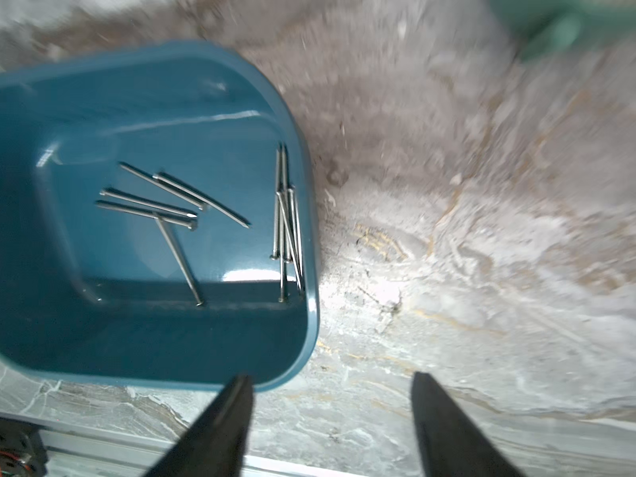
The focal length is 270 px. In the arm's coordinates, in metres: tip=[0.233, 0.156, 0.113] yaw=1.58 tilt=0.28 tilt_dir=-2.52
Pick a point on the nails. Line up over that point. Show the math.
Nails: at (164, 207)
Where the gripper would land: (364, 276)
Gap right in the image ≈ -0.155 m
Gap up in the image ≈ 0.043 m
Image right, in the arm's axes = (cos(yaw), sin(yaw)) = (cos(1.58), sin(1.58)) = (-0.009, 1.000)
Image up, in the arm's axes = (-sin(yaw), cos(yaw)) = (-1.000, -0.009)
Move = gap right · image right + gap up · image up = -0.155 · (-0.009, 1.000) + 0.043 · (-1.000, -0.009) = (-0.042, -0.155) m
New position = tip + move = (0.233, 0.156) + (-0.042, -0.155) = (0.191, 0.001) m
Length of the move = √((-0.042)² + (-0.155)²) = 0.161 m
Lined up before moving (within 0.02 m)? 0.161 ≥ 0.02, so no
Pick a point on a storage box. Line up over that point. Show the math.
Storage box: at (133, 330)
Where the gripper would land: (364, 276)
Gap right in the image ≈ -0.182 m
Gap up in the image ≈ -0.047 m
Image right, in the arm's axes = (cos(yaw), sin(yaw)) = (cos(1.58), sin(1.58)) = (-0.009, 1.000)
Image up, in the arm's axes = (-sin(yaw), cos(yaw)) = (-1.000, -0.009)
Move = gap right · image right + gap up · image up = -0.182 · (-0.009, 1.000) + (-0.047) · (-1.000, -0.009) = (0.049, -0.182) m
New position = tip + move = (0.233, 0.156) + (0.049, -0.182) = (0.282, -0.026) m
Length of the move = √(0.049² + (-0.182)²) = 0.188 m
Lined up before moving (within 0.02 m)? 0.188 ≥ 0.02, so no
